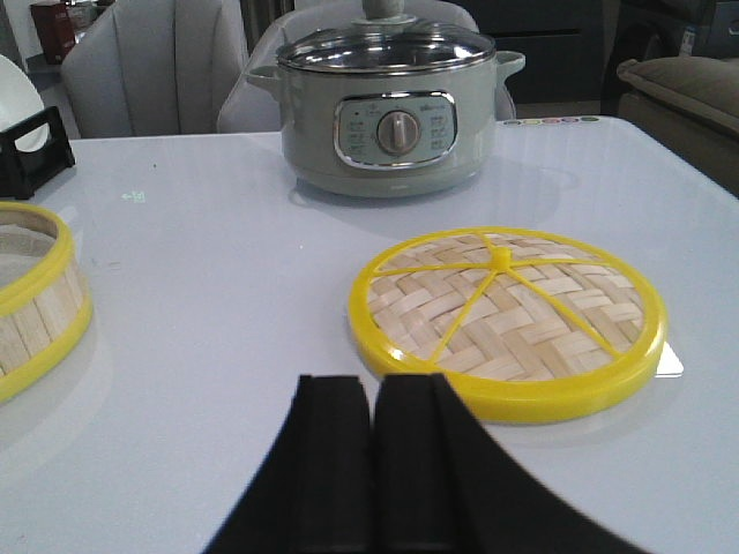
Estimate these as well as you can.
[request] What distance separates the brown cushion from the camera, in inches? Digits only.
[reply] 50.1
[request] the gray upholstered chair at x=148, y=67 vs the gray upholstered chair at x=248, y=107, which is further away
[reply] gray upholstered chair at x=148, y=67
